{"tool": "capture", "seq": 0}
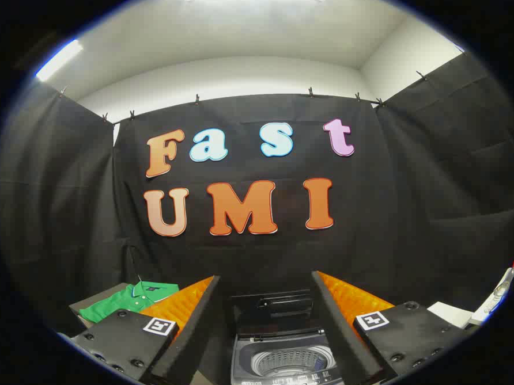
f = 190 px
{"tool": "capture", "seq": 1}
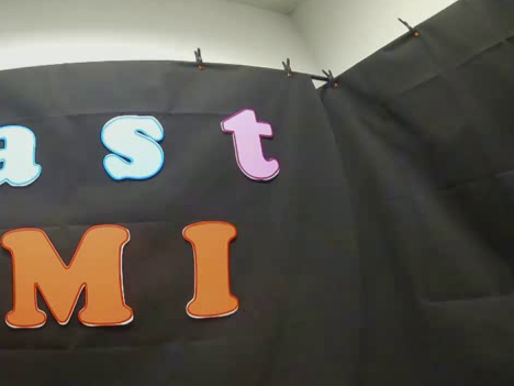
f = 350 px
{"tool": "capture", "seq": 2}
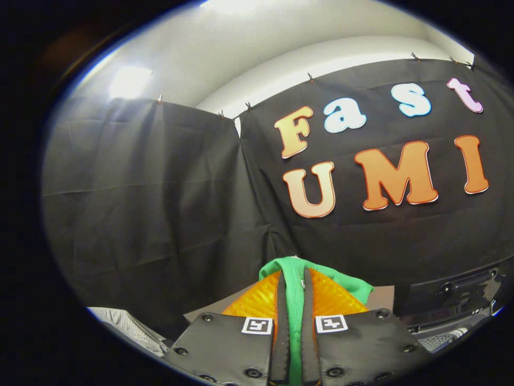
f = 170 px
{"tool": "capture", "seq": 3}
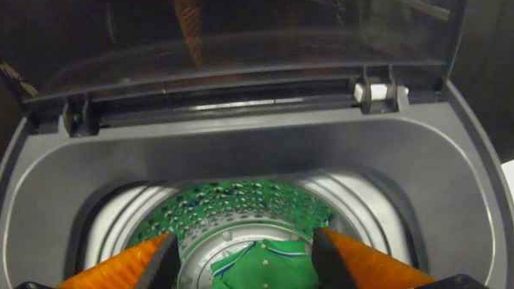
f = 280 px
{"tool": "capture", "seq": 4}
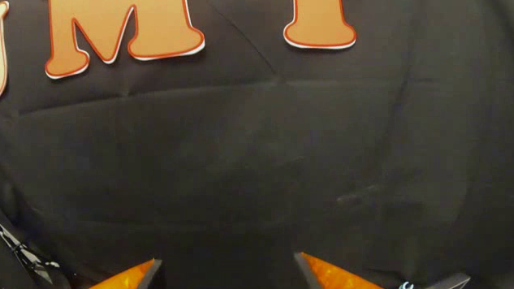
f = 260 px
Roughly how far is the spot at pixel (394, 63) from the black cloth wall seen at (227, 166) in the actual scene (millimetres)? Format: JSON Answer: {"estimate_mm": 495}
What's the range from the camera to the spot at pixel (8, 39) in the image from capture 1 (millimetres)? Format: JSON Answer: {"estimate_mm": 1069}
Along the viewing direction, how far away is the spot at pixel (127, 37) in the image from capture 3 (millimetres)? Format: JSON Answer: {"estimate_mm": 194}
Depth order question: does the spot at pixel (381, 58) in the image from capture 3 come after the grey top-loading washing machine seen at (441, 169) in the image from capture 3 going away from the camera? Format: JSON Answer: {"estimate": true}
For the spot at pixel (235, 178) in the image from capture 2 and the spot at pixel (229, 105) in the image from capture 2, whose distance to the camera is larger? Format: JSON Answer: {"estimate": "spot at pixel (229, 105) in the image from capture 2"}
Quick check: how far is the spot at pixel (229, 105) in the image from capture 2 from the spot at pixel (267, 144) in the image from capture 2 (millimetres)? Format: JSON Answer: {"estimate_mm": 810}
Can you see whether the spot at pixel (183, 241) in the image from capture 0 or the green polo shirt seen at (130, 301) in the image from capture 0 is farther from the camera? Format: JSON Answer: {"estimate": "spot at pixel (183, 241) in the image from capture 0"}
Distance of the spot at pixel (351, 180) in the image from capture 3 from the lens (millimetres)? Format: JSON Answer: {"estimate_mm": 248}
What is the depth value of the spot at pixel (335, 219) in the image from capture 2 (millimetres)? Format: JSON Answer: {"estimate_mm": 820}
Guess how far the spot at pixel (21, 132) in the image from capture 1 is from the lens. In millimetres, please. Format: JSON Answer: {"estimate_mm": 931}
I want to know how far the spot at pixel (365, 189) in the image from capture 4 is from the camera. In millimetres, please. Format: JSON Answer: {"estimate_mm": 668}
